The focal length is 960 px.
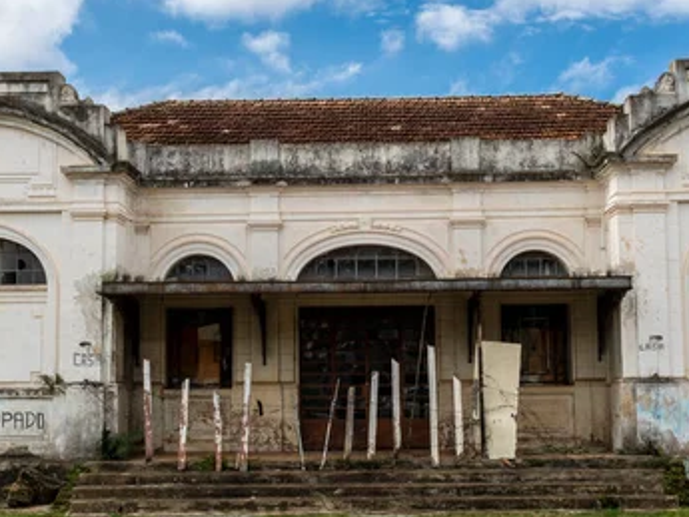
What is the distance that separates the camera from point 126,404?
13.6 metres

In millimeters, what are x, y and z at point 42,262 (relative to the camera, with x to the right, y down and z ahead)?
(-4093, 58, 13082)

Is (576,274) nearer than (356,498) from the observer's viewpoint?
No

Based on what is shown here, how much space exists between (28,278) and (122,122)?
4308mm

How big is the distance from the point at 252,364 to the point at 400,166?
140 inches

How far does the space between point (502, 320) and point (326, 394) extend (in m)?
2.80

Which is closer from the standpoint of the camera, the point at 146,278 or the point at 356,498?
the point at 356,498

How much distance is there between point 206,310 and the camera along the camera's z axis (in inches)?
560

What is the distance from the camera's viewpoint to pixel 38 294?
13.0 metres

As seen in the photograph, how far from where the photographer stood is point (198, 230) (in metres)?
13.9

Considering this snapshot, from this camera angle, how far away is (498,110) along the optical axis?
1656cm

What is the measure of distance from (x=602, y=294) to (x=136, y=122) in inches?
324

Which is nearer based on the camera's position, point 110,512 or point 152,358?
point 110,512

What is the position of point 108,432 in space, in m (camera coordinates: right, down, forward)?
(-3.12, 2.30, 12.65)

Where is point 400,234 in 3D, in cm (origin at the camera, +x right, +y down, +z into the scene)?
(81, -34, 1379)

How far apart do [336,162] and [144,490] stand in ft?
17.4

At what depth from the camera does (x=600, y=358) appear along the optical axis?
1368cm

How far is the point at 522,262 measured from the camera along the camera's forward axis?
13.9m

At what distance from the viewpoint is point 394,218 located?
1381 centimetres

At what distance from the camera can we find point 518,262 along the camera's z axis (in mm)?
13876

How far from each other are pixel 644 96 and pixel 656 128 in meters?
0.49
